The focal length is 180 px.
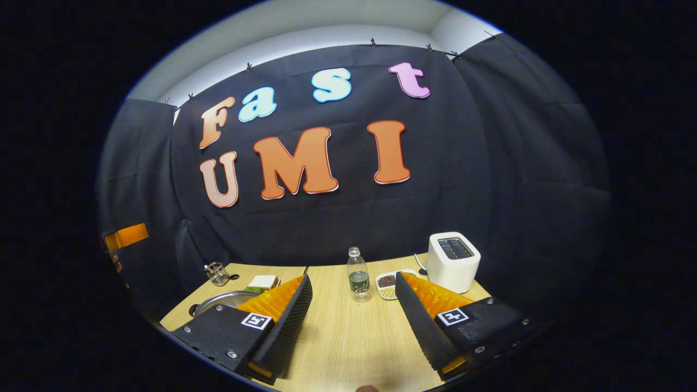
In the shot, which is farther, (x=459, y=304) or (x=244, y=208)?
(x=244, y=208)

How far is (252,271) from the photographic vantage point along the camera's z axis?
2.206ft

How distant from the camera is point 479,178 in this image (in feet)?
2.192

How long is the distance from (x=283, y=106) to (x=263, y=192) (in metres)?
0.453

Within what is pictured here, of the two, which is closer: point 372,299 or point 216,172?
point 372,299

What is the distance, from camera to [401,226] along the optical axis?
0.739 meters

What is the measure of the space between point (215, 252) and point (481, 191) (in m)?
1.458

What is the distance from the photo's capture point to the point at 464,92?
0.585 metres

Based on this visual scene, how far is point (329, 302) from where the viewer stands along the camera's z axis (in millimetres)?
473

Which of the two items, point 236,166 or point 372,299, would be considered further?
point 236,166

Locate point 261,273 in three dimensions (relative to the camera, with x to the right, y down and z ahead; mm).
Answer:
(-404, 380, 659)

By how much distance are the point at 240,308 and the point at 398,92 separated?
880mm

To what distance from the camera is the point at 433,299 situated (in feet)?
0.292

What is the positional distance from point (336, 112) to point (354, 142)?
6.83 inches

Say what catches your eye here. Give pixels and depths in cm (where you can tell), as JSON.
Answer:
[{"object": "wooden table", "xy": [348, 343]}, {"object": "white toaster", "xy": [454, 261], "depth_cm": 36.7}, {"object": "wire holder", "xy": [216, 274]}, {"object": "water bottle", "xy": [358, 275]}]

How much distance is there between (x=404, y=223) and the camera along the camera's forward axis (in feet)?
2.415

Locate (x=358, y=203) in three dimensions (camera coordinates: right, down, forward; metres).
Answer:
(0.039, 0.014, 0.726)

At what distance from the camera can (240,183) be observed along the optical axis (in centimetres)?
69.1
